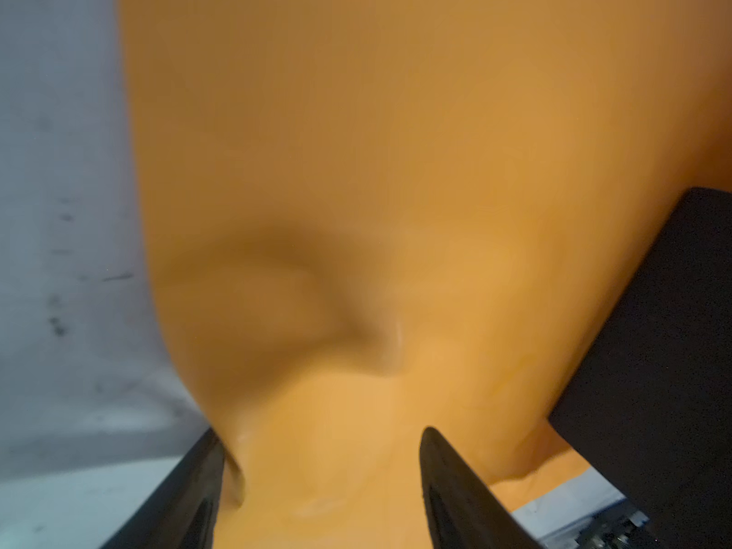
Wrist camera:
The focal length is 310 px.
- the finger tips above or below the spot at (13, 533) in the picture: above
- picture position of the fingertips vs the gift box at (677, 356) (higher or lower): lower
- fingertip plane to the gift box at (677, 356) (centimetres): 4
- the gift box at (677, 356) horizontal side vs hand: right
